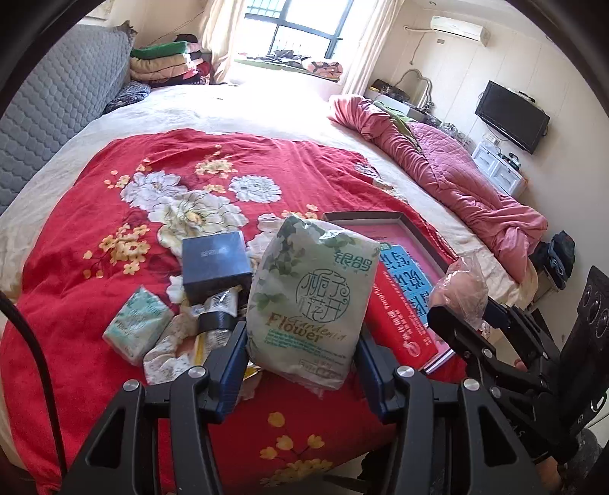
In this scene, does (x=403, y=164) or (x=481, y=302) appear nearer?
(x=481, y=302)

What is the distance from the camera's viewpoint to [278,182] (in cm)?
48.7

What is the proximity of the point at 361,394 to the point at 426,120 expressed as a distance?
307.4cm

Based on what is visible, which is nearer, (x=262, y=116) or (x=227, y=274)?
(x=227, y=274)

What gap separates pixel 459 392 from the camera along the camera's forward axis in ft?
0.202

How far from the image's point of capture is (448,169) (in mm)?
742

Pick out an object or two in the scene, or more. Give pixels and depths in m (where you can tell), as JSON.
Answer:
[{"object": "floral cloth", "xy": [171, 348], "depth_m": 0.192}, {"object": "red floral blanket", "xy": [76, 274]}, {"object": "pink quilt", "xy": [449, 171], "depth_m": 0.735}, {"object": "dark box", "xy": [215, 261], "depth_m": 0.235}, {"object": "green-and-white tissue pack", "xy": [310, 297], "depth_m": 0.104}]

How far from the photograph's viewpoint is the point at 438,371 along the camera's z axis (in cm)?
28.4

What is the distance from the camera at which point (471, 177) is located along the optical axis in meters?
0.728

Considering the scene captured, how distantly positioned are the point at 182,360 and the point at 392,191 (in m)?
0.682

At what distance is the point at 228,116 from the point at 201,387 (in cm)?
95.6

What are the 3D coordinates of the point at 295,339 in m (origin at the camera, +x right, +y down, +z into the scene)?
(-0.003, 0.033, 0.102)

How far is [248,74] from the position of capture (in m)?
1.971

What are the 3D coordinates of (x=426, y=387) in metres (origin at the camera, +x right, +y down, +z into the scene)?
(0.043, 0.042, 0.065)

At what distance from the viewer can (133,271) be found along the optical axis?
25.5cm

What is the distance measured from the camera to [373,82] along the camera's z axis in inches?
96.10

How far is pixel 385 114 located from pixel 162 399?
49.11 inches

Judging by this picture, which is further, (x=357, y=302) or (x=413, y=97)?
(x=413, y=97)
